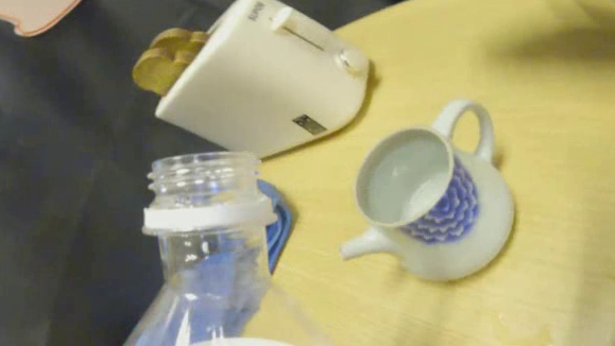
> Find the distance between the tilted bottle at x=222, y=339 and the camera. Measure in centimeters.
Around 6.9 cm.
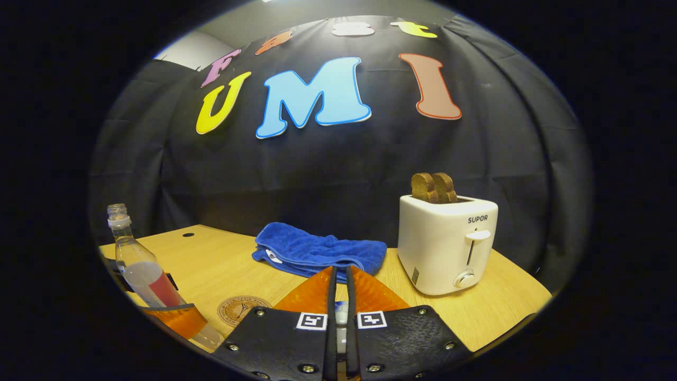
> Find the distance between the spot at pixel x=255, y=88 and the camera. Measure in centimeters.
Around 46.1 cm.
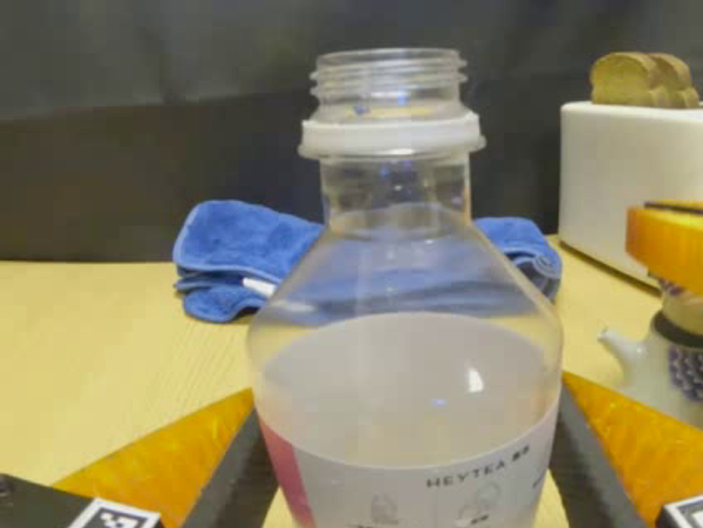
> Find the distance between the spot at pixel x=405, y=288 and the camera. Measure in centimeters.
Around 10.1 cm.
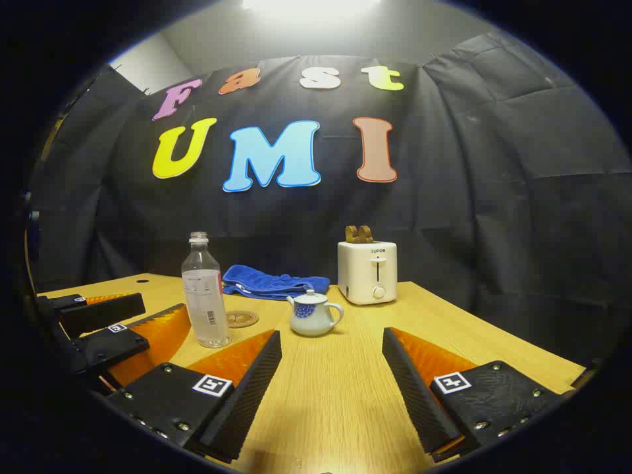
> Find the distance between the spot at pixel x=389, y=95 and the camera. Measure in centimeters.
Around 71.4 cm.
